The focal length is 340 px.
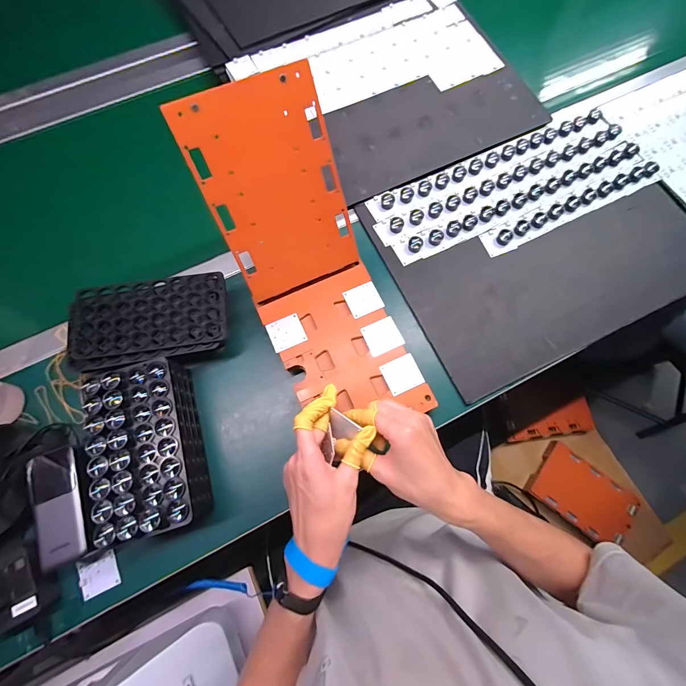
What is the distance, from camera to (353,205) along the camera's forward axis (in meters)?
0.556

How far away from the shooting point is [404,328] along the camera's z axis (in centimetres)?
50.4

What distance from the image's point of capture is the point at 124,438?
1.246ft

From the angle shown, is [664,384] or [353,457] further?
[664,384]

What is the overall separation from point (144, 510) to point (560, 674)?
0.387 metres

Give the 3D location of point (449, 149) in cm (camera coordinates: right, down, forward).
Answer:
(18.4, -33.2, 57.8)

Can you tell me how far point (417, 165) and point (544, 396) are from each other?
70.0cm

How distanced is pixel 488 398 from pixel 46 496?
558 millimetres

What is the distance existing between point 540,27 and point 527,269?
980 millimetres

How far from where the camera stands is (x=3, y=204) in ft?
2.491

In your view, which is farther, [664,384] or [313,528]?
[664,384]

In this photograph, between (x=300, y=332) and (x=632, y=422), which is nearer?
(x=300, y=332)

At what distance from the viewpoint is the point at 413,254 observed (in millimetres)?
534

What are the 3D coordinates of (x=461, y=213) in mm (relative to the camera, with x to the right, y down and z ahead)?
(194, -212, 549)

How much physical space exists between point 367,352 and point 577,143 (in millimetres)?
529

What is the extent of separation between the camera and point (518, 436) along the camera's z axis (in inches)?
35.92

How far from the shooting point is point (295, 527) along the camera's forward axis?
331mm

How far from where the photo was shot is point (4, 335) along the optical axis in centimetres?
83.6

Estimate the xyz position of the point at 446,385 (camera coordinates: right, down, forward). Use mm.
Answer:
(148, 60, 479)

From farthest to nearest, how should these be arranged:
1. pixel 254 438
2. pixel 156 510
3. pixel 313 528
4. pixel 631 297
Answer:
pixel 631 297 > pixel 254 438 > pixel 156 510 > pixel 313 528

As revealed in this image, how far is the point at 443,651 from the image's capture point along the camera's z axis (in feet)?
0.837

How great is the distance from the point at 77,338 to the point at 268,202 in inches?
11.81

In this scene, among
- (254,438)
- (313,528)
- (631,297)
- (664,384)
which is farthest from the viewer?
(664,384)
